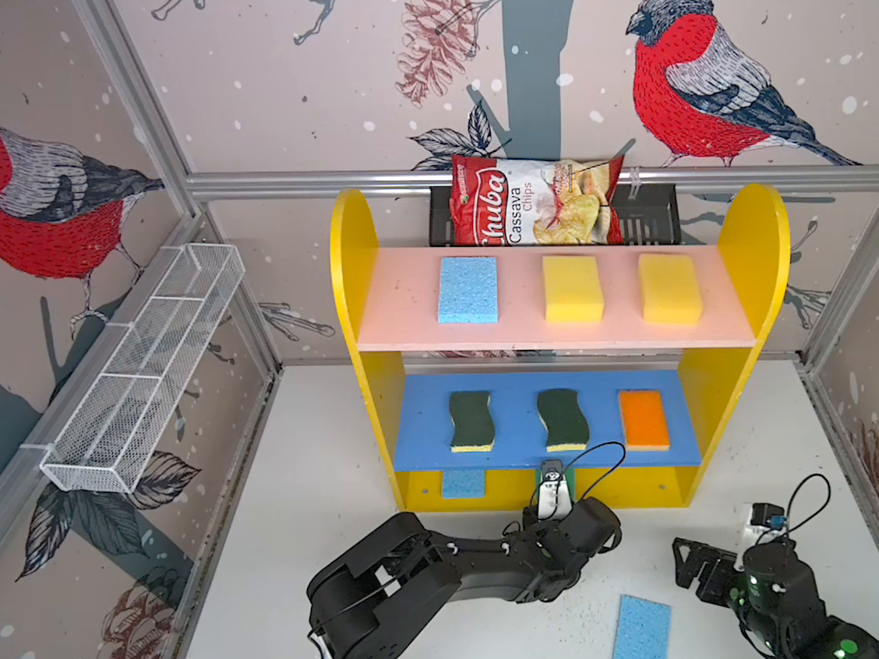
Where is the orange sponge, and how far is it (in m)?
(644, 415), 0.933 m
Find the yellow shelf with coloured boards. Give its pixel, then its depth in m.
(478, 370), 1.255 m
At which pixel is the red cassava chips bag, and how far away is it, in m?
(495, 202), 0.890 m
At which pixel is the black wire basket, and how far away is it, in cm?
(652, 217), 95.6 cm
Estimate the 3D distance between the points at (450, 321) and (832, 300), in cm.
86.7
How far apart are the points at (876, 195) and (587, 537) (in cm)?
80.5
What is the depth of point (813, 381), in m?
1.258
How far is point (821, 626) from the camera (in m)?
0.617
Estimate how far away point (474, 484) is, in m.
1.003
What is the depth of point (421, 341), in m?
0.688
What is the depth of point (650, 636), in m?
0.846
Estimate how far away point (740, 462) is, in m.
1.064
